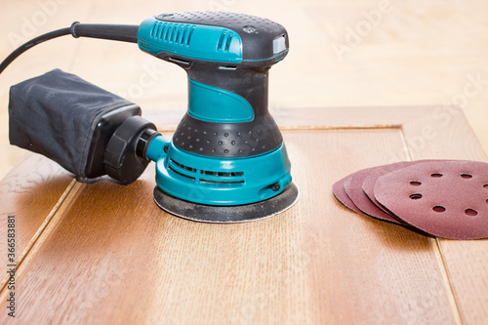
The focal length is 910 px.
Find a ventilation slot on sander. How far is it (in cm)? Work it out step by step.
Pixel: (213, 175)
Edges: (168, 168), (244, 182)
Apparent span = √((244 − 168)² + (182 − 168)²) = 77 px
Actual span ≈ 6.5 cm
Distance = focal length × actual span ÷ apparent span = 910 × 6.5 ÷ 77 = 76.8 cm
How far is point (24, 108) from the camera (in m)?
0.846
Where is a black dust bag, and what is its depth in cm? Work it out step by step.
Pixel: (61, 118)
Edges: (9, 105), (139, 114)
Apparent span = √((139 − 9)² + (114 − 105)²) = 130 px
Actual span ≈ 12.0 cm
Distance = focal length × actual span ÷ apparent span = 910 × 12.0 ÷ 130 = 84.0 cm
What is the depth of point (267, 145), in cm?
77.6
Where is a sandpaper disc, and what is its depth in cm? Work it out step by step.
Pixel: (227, 211)
Edges: (163, 209), (296, 201)
Apparent span = √((296 − 163)² + (209 − 201)²) = 133 px
Actual span ≈ 11.4 cm
Distance = focal length × actual span ÷ apparent span = 910 × 11.4 ÷ 133 = 78.0 cm
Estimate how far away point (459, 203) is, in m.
0.759
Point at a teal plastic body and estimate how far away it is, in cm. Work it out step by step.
Pixel: (219, 175)
Edges: (156, 170), (291, 181)
Apparent span = √((291 − 156)² + (181 − 170)²) = 135 px
Actual span ≈ 11.5 cm
Distance = focal length × actual span ÷ apparent span = 910 × 11.5 ÷ 135 = 77.5 cm
